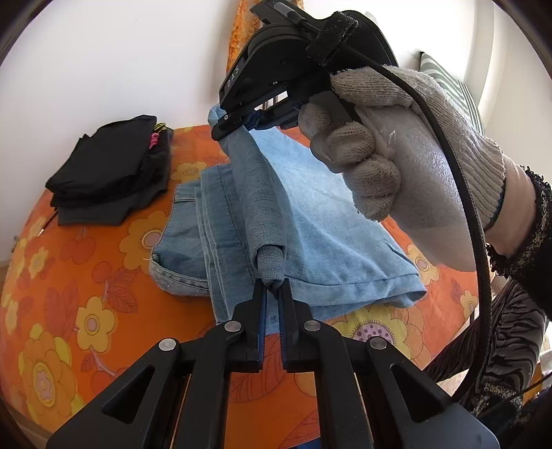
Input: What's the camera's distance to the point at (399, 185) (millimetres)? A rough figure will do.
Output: 93 mm
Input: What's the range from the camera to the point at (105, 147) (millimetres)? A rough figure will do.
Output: 278 mm
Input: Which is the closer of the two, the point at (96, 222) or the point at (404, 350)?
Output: the point at (404, 350)
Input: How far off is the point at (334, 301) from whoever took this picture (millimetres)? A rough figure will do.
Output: 167 mm
